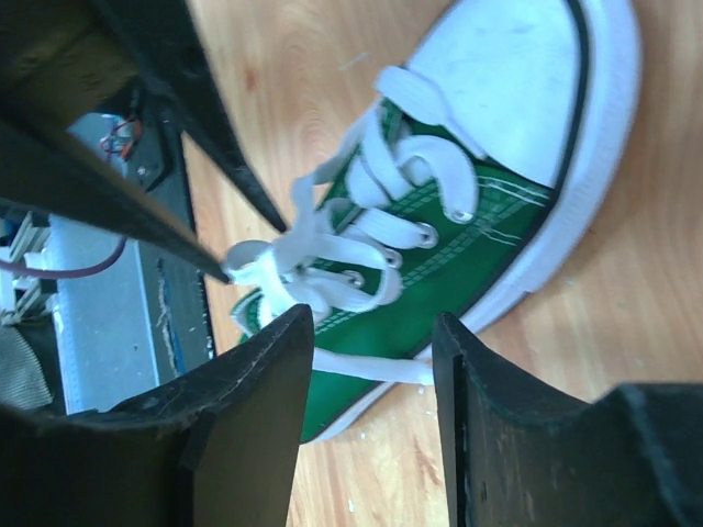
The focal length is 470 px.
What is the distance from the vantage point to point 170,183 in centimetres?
42.9

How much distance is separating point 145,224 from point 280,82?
0.176 metres

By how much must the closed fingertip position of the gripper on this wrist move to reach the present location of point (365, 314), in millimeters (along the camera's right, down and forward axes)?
(-1, 3, 34)

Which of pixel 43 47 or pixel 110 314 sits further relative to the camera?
pixel 110 314

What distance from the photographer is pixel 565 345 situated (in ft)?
0.554

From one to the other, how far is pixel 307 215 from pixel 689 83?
13.0 cm

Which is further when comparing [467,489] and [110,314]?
[110,314]

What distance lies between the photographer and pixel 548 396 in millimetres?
75

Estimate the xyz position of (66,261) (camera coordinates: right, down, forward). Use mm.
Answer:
(-425, -3, 738)

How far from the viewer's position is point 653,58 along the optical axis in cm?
14.0

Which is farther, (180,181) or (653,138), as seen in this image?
(180,181)

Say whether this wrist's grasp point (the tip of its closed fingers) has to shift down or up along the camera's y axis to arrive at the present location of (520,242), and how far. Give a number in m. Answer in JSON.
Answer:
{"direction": "up", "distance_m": 0.024}

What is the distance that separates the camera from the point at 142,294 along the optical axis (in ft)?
1.628

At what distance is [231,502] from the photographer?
0.254 feet

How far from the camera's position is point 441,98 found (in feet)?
0.491

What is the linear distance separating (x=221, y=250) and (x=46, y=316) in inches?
27.80

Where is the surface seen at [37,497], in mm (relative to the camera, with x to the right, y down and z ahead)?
(-27, 20, 42)

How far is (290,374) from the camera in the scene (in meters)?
0.121

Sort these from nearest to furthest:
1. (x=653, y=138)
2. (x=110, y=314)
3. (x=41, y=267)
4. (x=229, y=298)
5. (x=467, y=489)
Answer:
(x=467, y=489), (x=653, y=138), (x=229, y=298), (x=110, y=314), (x=41, y=267)

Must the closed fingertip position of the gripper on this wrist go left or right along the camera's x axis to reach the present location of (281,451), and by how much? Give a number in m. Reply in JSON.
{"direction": "left", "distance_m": 0.022}

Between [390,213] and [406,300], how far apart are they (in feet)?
0.110

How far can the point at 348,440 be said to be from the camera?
0.882 feet

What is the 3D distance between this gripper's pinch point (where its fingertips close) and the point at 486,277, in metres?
0.043

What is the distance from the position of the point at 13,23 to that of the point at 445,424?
0.130m

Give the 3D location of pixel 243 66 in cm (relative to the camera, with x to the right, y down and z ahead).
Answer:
(-7.3, -13.5, 32.7)

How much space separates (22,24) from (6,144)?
0.085 ft

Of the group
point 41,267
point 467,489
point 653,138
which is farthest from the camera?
point 41,267
